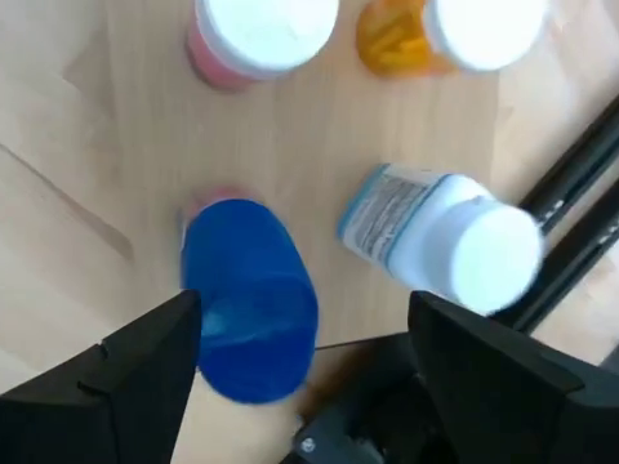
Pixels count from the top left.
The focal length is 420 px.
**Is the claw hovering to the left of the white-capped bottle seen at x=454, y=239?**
Yes

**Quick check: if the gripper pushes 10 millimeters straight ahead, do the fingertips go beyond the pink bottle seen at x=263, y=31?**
No

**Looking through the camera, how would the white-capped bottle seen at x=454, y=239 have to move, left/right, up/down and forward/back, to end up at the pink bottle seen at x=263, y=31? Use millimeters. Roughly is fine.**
65 millimeters left, 56 millimeters up, 30 millimeters back

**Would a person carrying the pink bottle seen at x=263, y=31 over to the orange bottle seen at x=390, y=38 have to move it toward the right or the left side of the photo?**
Right

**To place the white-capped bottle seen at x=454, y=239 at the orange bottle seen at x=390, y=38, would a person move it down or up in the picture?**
Up

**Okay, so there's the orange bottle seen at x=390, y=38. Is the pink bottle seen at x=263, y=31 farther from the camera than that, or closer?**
Closer

